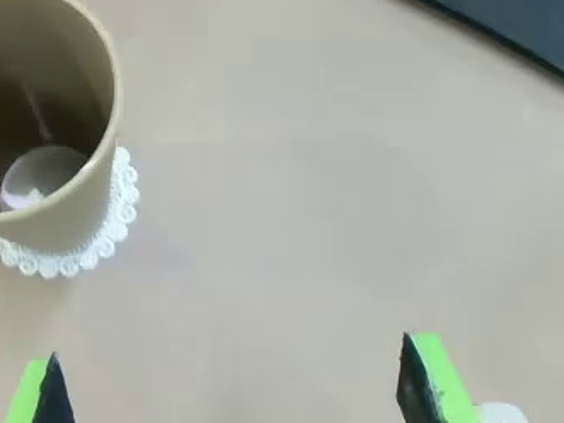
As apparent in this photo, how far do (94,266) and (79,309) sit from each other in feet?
0.08

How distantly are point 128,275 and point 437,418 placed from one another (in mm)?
243

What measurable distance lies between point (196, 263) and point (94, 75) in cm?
14.2

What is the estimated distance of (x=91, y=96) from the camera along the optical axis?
254 millimetres

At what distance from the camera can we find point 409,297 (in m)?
0.37

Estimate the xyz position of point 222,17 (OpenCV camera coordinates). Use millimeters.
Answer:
(-37, -122, 376)

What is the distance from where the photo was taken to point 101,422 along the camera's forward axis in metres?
0.31

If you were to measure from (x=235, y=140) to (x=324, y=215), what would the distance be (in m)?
0.07

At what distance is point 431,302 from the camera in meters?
0.37

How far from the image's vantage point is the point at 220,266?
345 mm

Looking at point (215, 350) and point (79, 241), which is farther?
point (215, 350)

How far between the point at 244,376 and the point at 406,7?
0.27 meters

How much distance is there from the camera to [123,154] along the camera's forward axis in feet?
1.12

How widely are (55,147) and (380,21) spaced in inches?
9.04

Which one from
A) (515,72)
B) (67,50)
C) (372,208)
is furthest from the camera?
(515,72)

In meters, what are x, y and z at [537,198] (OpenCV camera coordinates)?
(0.178, -0.007, 0.407)

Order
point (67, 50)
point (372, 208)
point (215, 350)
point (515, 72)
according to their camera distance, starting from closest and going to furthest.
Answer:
point (67, 50), point (215, 350), point (372, 208), point (515, 72)

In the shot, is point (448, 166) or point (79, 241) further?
point (448, 166)

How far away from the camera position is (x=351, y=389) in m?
0.35

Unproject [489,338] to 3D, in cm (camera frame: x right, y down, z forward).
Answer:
(13.3, 8.2, 37.8)

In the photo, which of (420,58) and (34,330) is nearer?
(34,330)

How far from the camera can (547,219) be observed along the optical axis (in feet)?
1.33

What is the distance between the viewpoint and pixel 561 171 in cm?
41.8
